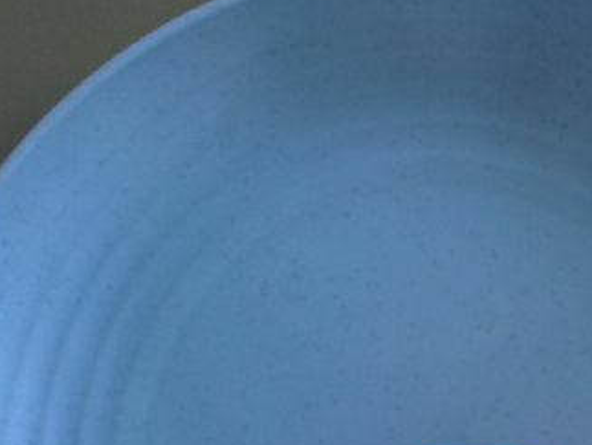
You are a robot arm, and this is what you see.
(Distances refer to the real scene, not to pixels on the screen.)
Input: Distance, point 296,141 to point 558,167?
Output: Approximately 2.3 inches
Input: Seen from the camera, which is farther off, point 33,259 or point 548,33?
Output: Point 33,259
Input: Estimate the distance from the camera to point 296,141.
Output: Approximately 7.7 inches
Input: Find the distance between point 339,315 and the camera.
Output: Approximately 7.7 inches
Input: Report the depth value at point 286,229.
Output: Approximately 7.8 inches
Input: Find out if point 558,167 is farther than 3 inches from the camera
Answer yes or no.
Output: Yes
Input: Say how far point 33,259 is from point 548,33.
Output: Approximately 4.8 inches
